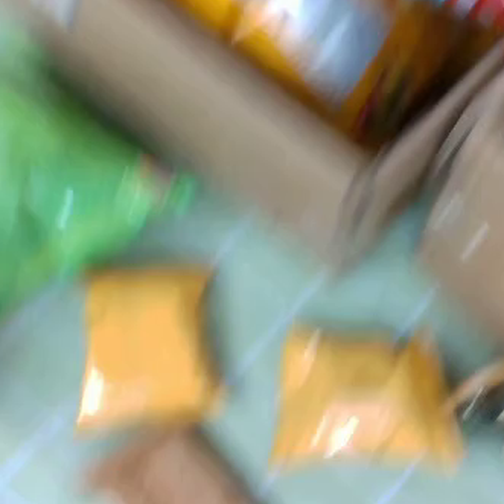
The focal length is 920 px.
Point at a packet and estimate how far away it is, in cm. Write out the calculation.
Pixel: (358, 396)
Edges: (280, 398), (446, 398)
Size in the image = 446 - 280 = 166 px
Physical size ~ 8.0 cm
Depth = focal length * physical size / size in the image = 920 * 8.0 / 166 = 44.3 cm
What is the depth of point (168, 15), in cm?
33.5
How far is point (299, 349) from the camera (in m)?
0.45
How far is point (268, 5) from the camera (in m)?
0.36
